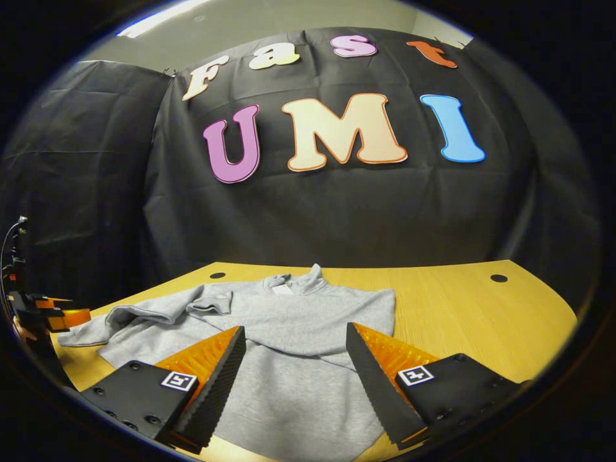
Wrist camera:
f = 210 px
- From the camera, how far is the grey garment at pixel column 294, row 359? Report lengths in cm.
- 24.4cm
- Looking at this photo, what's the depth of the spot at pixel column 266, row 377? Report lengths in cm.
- 20.0cm
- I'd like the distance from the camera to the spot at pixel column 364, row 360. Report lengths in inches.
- 3.9in
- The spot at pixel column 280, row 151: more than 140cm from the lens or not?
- No
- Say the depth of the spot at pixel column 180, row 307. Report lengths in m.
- 0.356m
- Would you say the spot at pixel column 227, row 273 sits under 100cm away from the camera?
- Yes
